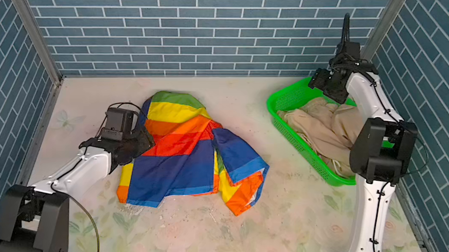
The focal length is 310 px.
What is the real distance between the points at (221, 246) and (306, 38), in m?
0.78
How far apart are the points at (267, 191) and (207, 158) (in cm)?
20.3
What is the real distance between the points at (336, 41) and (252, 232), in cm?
75.2
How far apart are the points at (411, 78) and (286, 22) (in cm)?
42.2
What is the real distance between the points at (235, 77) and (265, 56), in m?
0.14
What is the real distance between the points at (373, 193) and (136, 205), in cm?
59.8
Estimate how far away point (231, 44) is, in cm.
116.4
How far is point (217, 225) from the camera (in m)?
0.87
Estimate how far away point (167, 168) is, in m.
0.93
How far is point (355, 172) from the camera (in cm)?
66.3
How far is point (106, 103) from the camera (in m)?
1.16
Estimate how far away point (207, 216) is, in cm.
88.6
